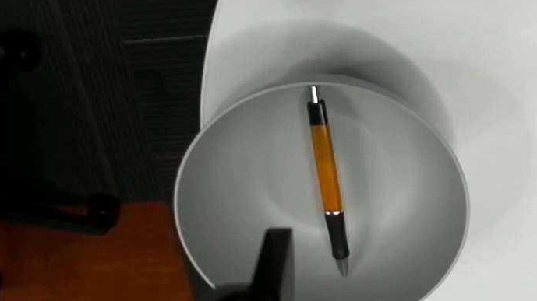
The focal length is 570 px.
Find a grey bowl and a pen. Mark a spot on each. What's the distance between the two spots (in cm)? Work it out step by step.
Grey bowl: at (245, 189), depth ≈ 37.7 cm
Pen: at (314, 107), depth ≈ 34.1 cm
Gap across the image ≈ 6.8 cm
Depth gap = 37.7 − 34.1 = 3.6 cm
Total distance = √(gap across the image² + depth gap²) = √(6.8² + 3.6²) = 7.7 cm
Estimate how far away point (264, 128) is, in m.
0.363
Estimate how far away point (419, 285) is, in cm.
36.2
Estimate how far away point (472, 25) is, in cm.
34.1
